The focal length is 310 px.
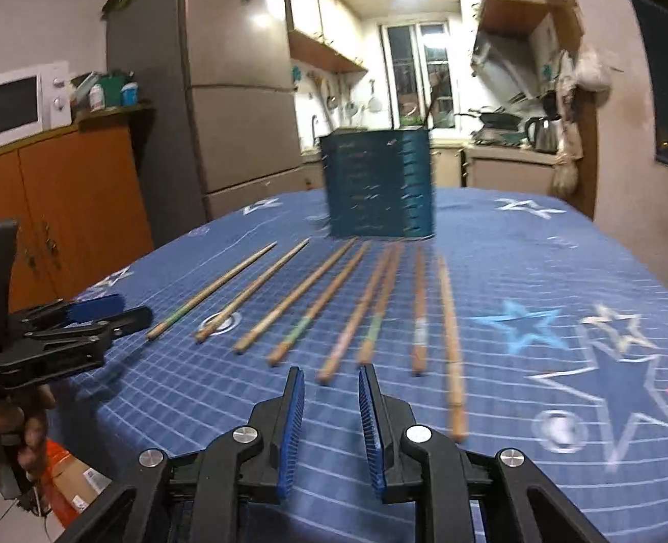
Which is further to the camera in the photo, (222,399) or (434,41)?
(434,41)

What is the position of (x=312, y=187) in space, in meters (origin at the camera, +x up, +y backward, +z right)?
(0.485, -1.766, -0.125)

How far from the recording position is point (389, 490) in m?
0.061

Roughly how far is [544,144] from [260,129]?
140.3 cm

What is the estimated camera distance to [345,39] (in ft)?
7.385

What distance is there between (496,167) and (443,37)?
242.8 centimetres

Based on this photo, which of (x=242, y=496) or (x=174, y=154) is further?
(x=174, y=154)

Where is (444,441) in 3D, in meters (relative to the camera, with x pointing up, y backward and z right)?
(-0.045, -0.071, 0.030)

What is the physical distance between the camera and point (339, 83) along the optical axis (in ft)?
9.942

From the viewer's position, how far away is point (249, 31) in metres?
0.873

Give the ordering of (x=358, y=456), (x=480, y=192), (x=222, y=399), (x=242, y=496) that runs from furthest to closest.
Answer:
1. (x=480, y=192)
2. (x=222, y=399)
3. (x=358, y=456)
4. (x=242, y=496)

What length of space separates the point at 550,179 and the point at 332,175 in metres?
1.419

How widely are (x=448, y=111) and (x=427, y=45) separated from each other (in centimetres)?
81.3

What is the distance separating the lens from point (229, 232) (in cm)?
53.3

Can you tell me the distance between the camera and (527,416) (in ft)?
0.408

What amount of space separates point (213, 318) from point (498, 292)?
24.6cm

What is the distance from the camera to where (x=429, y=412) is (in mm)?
142

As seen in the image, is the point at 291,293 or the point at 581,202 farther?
the point at 581,202

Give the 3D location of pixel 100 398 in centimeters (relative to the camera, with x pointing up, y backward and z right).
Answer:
(-8.6, -16.2, -16.4)

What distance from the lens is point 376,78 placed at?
2957mm

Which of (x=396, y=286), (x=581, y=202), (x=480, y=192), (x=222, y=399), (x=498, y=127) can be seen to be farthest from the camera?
(x=498, y=127)

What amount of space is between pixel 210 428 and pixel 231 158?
3.100 feet

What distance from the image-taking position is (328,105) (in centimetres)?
292.1
